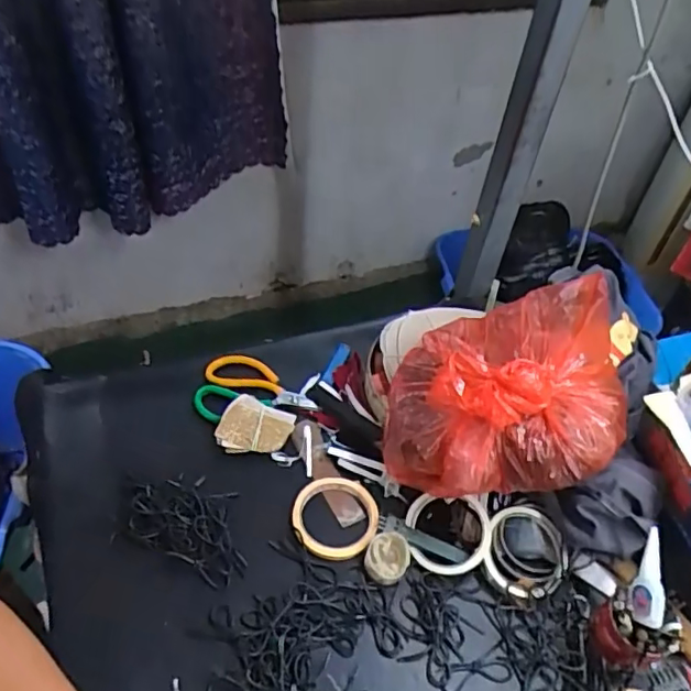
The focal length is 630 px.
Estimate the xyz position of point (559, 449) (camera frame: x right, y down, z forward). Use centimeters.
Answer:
(20.3, 9.8, 59.4)

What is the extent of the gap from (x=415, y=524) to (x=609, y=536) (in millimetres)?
201

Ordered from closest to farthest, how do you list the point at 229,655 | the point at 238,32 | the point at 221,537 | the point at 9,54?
the point at 229,655
the point at 221,537
the point at 9,54
the point at 238,32

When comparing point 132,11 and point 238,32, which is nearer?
point 132,11

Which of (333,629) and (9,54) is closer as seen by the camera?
(333,629)

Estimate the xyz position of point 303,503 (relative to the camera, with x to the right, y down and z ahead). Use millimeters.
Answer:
(-48, 178, 706)

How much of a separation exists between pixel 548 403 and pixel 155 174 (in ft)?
3.610

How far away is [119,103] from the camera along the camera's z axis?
1286mm

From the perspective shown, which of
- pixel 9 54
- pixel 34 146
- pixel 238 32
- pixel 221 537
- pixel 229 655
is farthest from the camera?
pixel 238 32

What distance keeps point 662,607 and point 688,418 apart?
0.595 ft

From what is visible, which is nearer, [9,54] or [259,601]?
[259,601]

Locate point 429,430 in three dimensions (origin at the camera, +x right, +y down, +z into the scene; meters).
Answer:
(0.086, 0.087, 0.642)

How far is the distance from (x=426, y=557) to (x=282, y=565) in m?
0.154

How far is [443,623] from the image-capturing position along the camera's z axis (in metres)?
0.635

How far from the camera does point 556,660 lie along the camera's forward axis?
2.012ft

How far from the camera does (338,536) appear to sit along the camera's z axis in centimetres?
68.4

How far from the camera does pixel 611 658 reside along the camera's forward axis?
0.593 m

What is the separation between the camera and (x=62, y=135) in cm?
128.2

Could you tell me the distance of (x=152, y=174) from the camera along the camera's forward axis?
139.8 centimetres

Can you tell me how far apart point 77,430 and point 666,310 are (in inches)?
65.13

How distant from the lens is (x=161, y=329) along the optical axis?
6.062 feet

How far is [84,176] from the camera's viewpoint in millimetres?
1352

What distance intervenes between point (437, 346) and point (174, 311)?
132.0cm
